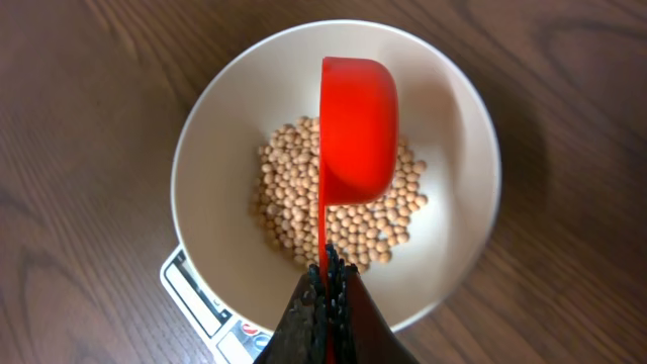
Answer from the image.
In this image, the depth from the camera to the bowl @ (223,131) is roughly 8.1 inches.
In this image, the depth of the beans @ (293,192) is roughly 8.9 inches.
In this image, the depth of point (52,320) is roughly 11.6 inches.
